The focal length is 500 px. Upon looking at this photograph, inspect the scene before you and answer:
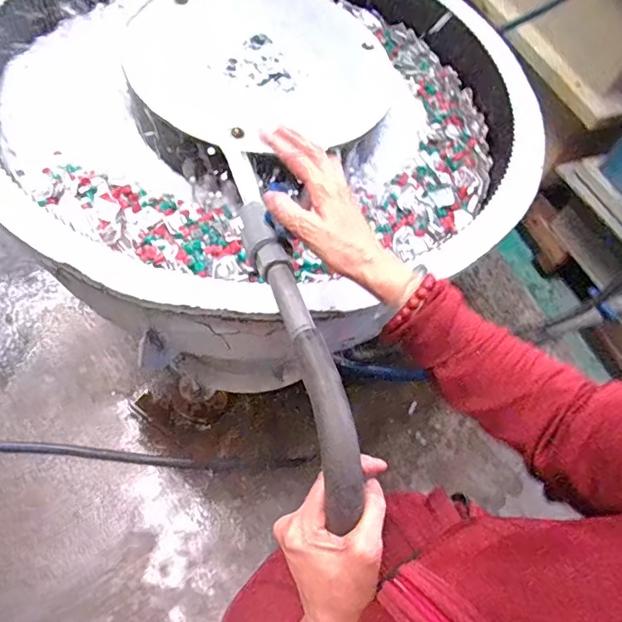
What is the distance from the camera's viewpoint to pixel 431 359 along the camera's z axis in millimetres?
411

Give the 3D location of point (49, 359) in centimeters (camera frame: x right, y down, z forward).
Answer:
(-75.5, 14.0, 144.9)

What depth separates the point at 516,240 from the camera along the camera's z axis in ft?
6.739

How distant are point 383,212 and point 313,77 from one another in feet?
0.830

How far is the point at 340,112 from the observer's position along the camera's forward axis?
2.677ft

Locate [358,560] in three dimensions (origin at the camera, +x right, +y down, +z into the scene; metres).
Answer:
(0.031, 0.159, 0.320)

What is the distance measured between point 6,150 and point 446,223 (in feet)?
2.385

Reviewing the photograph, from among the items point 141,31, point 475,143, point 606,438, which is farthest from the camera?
point 475,143

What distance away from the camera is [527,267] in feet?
6.726

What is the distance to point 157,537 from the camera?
49.20 inches

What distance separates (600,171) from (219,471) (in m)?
1.533

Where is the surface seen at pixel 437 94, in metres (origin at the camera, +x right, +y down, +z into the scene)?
(0.261, -0.447, 1.039)

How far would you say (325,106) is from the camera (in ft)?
2.658

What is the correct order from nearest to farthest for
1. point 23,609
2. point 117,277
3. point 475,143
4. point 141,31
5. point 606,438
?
point 606,438
point 117,277
point 141,31
point 475,143
point 23,609

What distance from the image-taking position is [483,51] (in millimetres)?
989

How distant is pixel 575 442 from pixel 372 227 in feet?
1.701

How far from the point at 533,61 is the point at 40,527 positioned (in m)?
2.134

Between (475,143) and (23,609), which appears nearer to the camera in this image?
(475,143)

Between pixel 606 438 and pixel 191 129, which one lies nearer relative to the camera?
pixel 606 438

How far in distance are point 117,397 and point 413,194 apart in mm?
1020

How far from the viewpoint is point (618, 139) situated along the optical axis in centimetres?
158.7

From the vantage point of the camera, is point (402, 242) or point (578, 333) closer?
point (402, 242)

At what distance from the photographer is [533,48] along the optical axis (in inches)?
71.45
